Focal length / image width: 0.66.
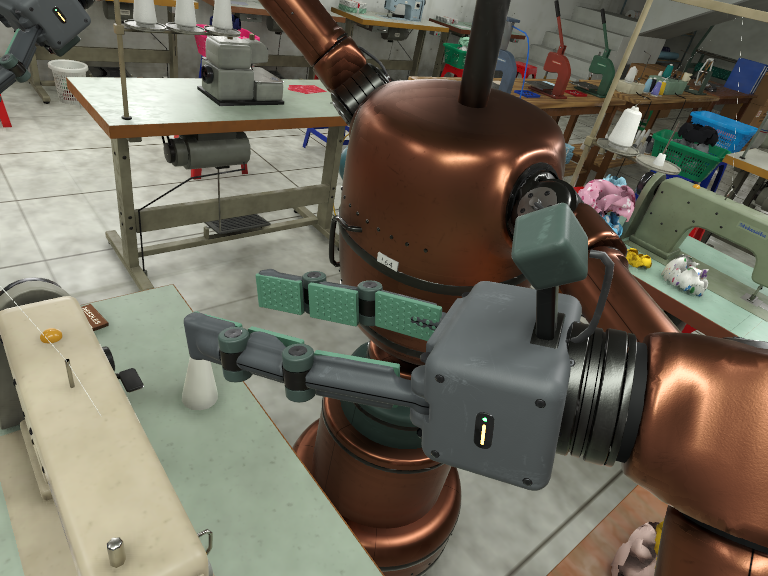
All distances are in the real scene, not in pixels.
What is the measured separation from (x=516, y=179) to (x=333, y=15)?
4.67m

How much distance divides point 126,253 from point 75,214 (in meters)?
0.62

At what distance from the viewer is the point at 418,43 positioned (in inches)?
231.80

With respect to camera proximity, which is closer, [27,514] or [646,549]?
[27,514]

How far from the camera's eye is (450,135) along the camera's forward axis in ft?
2.54

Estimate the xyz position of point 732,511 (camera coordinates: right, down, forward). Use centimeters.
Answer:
(13.2, 8.5, 19.6)

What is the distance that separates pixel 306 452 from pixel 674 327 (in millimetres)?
1139

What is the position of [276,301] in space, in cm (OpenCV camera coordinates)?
(-7.2, 0.9, 34.4)

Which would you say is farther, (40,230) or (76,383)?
(40,230)

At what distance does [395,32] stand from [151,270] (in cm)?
441.6

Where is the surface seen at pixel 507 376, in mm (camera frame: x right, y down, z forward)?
(50, 36, 211)

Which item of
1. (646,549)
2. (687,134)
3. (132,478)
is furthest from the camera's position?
(687,134)

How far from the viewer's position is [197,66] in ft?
15.61

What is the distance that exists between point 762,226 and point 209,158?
6.271 feet

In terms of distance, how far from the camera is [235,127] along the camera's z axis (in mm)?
2003

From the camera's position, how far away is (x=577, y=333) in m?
0.23

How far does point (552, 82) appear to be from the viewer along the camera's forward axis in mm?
3905

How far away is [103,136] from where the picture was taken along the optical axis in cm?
344.4

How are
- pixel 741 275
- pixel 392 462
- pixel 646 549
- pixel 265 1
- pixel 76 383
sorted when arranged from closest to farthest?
1. pixel 76 383
2. pixel 646 549
3. pixel 265 1
4. pixel 392 462
5. pixel 741 275

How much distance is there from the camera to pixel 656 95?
4294 mm

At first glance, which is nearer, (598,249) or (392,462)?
(598,249)

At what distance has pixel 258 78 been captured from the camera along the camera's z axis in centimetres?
218.4

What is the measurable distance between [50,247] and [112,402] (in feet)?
7.26
